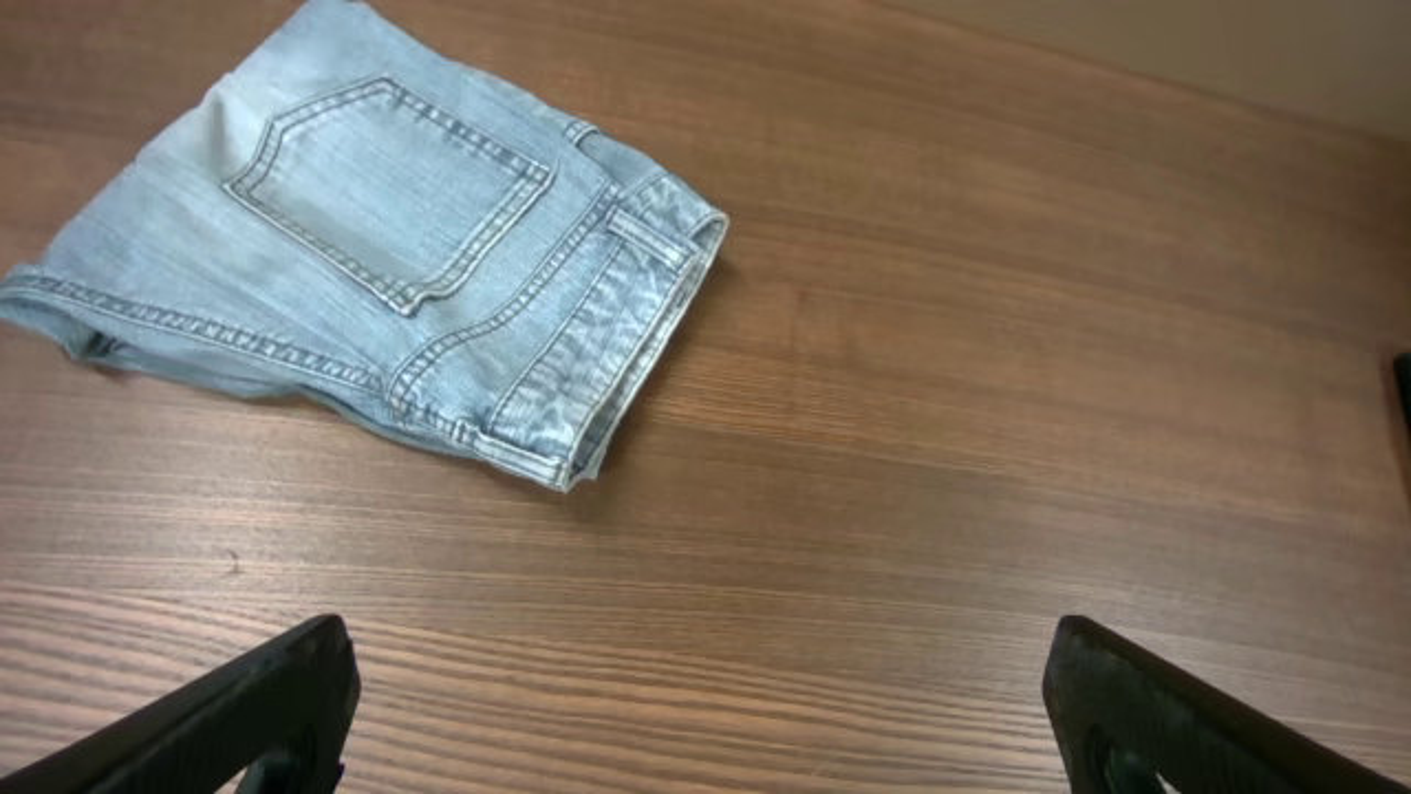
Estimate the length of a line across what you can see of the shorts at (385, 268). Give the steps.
Actual size ≈ 25.9 cm
Edge pixels: (148, 144), (630, 397)
Size in the image = √((630 - 148)² + (397 - 144)²) = 544 px
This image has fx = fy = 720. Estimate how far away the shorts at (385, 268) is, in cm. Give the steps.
Depth = focal length · actual size / size in the image = 720 · 25.9 / 544 = 34.3 cm
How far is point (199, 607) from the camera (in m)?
0.308
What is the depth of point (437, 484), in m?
0.350
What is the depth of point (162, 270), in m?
0.312
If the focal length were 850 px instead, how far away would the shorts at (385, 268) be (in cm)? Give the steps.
Depth = focal length · actual size / size in the image = 850 · 25.9 / 544 = 40.5 cm
